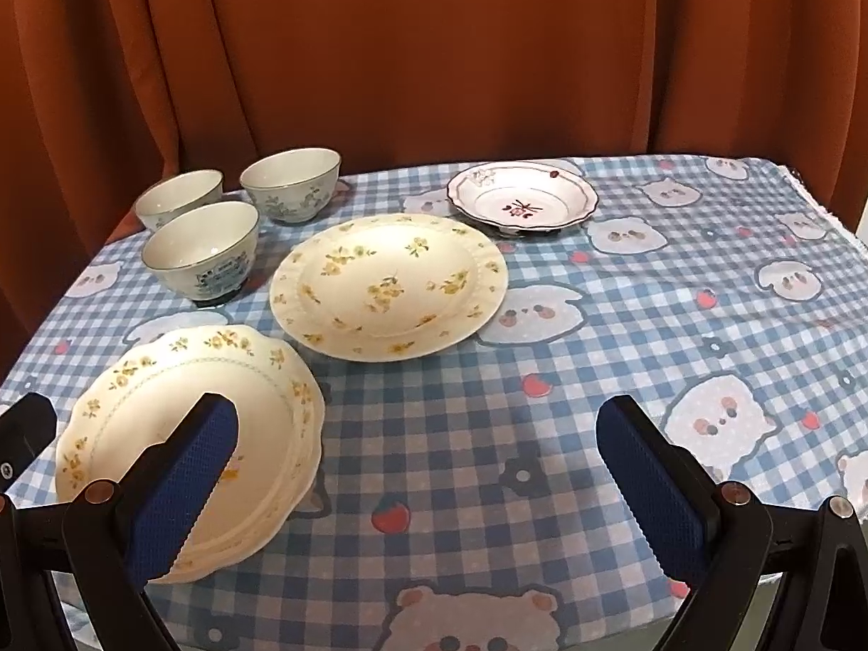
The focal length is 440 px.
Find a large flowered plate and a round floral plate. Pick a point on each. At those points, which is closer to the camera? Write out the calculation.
Large flowered plate: at (144, 395), depth ≈ 29.4 cm
Round floral plate: at (389, 285), depth ≈ 40.6 cm
Compare the depths: 29.4 < 40.6
Closer: large flowered plate
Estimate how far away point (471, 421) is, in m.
0.287
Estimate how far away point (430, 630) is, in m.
0.174
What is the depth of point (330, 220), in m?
0.531
